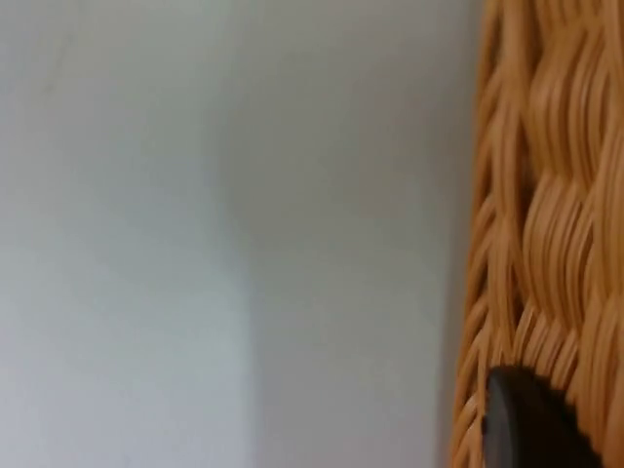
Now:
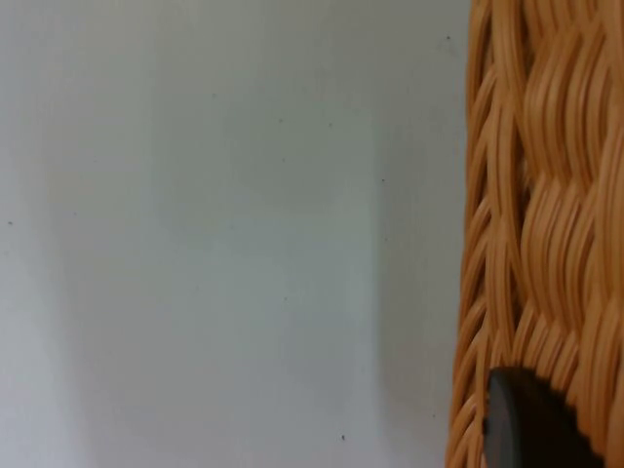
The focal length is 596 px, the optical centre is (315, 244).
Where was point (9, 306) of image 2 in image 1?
out of view
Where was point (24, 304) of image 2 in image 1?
out of view
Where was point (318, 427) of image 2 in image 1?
out of view
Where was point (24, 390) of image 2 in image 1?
out of view
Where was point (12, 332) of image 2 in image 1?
out of view
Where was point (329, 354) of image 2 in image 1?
out of view
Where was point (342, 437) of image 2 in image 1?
out of view
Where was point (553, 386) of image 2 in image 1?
on the gripper
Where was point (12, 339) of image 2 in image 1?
out of view
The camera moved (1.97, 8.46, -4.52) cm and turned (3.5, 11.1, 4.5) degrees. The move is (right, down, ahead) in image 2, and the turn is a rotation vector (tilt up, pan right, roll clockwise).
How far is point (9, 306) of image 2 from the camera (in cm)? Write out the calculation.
Match in image 1: out of view, so can't triangulate
Depth ≈ 19.4 cm
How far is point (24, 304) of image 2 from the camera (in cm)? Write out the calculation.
Match in image 1: out of view, so can't triangulate
Depth ≈ 19.6 cm
